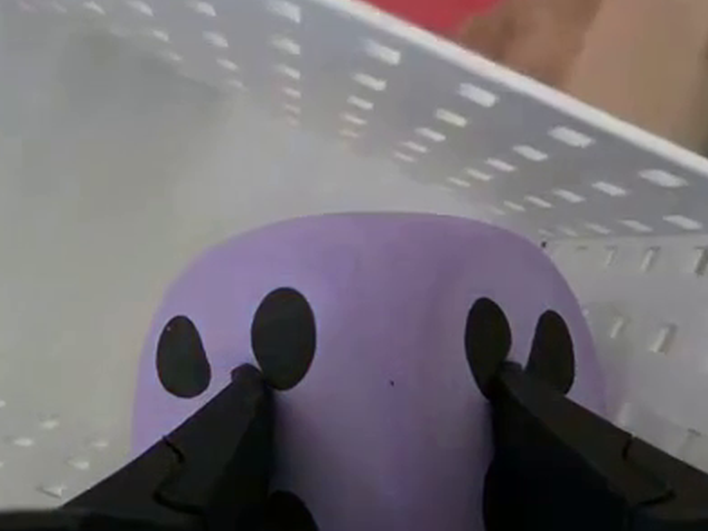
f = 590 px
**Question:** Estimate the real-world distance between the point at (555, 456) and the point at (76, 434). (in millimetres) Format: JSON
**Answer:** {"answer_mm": 185}

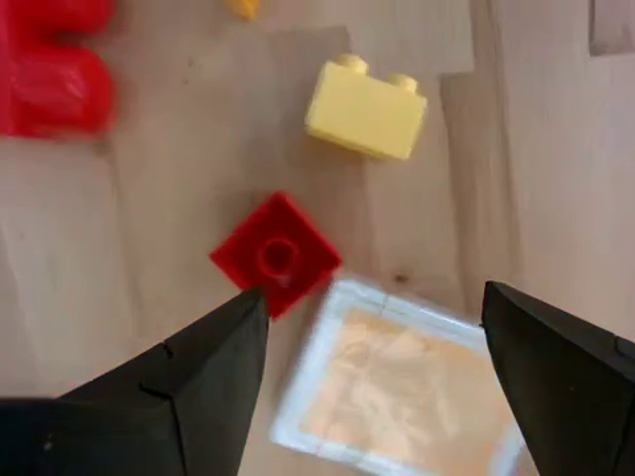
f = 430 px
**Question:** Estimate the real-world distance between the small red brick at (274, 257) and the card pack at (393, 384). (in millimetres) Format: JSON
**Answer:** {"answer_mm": 63}

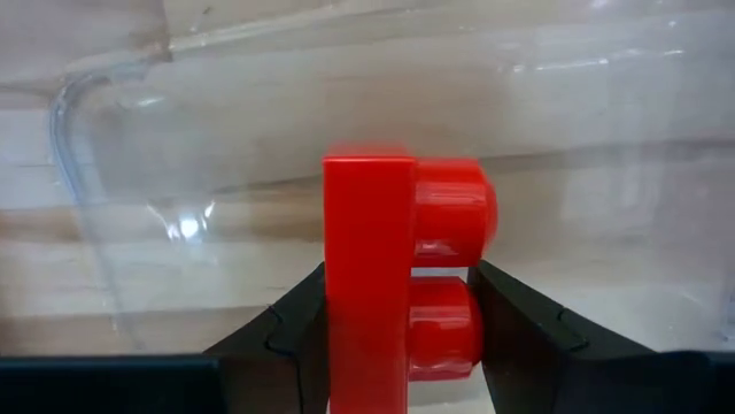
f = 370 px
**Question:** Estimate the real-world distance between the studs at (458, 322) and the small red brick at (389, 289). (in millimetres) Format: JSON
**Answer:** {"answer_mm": 20}

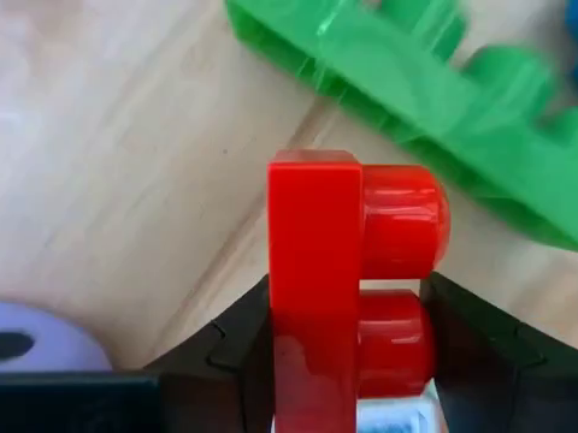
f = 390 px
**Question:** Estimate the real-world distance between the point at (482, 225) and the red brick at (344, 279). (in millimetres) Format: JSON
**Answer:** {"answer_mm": 88}

